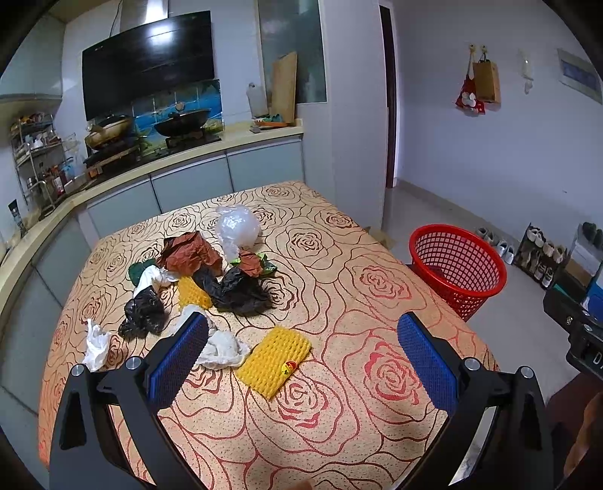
Is the surface at (138, 95) nearer the camera than the surface at (250, 362), or is it the reverse? Reply in plain English.
Answer: In the depth comparison of the surface at (138, 95) and the surface at (250, 362), the closer one is the surface at (250, 362).
Can you tell how far the surface at (453, 148) is from the camera, in metres? Reply in plain English.
Answer: The surface at (453, 148) lies at roughly 1.552 metres from the camera.
What's the straight distance from the surface at (213, 134) over to the surface at (138, 281), in metres? Reply in plain English.
Answer: Going straight from the surface at (213, 134) to the surface at (138, 281) covers 1.124 metres.
